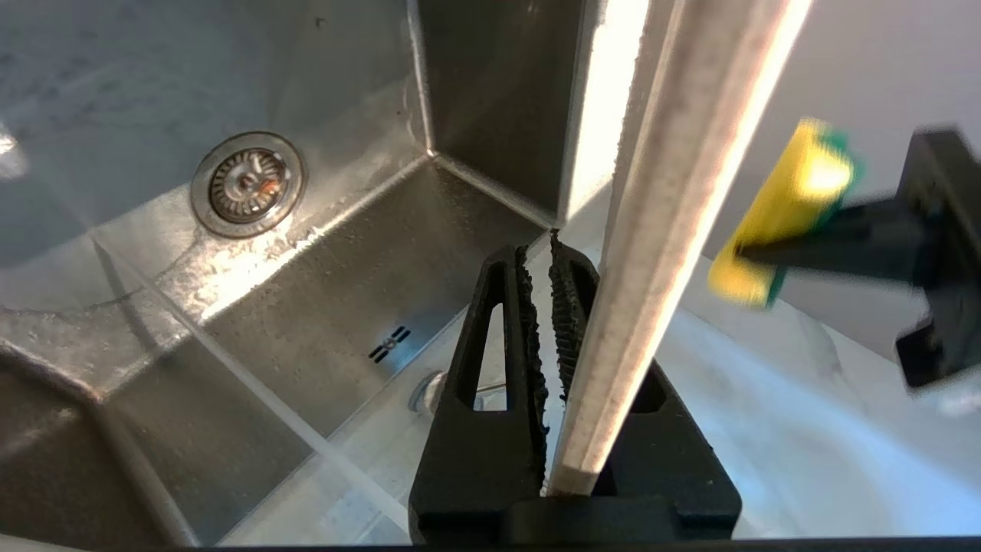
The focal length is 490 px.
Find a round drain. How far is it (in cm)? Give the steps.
Pixel: (247, 185)
Edge pixels: (200, 220), (294, 150)
Apparent size = sqrt((294 - 200)^2 + (220 - 150)^2) = 117 px
True size ≈ 11.4 cm
Depth = focal length * true size / apparent size = 490 * 11.4 / 117 = 47.7 cm
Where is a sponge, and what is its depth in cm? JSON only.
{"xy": [815, 173], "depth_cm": 20.9}
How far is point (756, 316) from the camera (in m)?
0.662
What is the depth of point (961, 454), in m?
0.555
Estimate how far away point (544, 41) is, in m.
0.453
